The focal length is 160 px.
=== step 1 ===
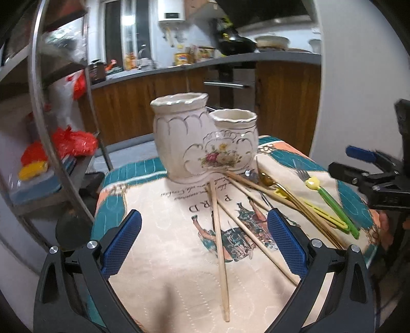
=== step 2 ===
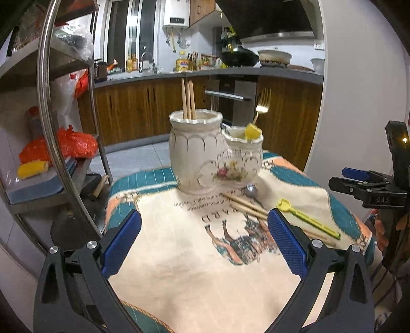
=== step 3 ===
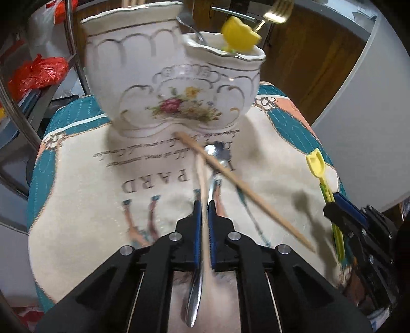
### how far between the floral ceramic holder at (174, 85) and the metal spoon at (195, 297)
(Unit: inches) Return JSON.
{"answer_in": 6.7}

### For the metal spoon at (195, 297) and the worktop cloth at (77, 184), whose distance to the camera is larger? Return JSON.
{"answer": "worktop cloth"}

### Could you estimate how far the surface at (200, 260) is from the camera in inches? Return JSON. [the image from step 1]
{"answer_in": 5.7}

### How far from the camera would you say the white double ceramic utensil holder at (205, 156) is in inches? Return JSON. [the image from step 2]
{"answer_in": 9.1}

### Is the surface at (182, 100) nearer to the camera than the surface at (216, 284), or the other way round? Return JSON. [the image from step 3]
{"answer": "surface at (216, 284)"}

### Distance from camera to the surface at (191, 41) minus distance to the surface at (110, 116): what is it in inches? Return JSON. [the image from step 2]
{"answer_in": 11.8}

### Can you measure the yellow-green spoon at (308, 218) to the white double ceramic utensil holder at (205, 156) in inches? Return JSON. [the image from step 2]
{"answer_in": 7.9}

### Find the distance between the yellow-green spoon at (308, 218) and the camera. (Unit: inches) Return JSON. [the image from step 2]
{"answer_in": 8.3}

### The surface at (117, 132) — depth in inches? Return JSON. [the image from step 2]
{"answer_in": 58.0}

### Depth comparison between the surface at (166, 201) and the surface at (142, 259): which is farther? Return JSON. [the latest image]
{"answer": "surface at (166, 201)"}

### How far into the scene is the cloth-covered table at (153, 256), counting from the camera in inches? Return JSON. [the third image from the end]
{"answer_in": 5.8}

